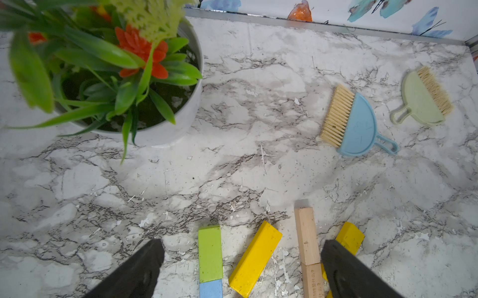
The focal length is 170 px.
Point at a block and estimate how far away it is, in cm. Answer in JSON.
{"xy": [244, 276], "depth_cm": 22.3}
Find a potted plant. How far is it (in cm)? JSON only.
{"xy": [138, 87], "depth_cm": 10.1}
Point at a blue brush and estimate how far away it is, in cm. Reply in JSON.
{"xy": [349, 128], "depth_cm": 30.8}
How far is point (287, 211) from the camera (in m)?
0.267
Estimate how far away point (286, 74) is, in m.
0.308
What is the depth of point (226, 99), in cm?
27.5
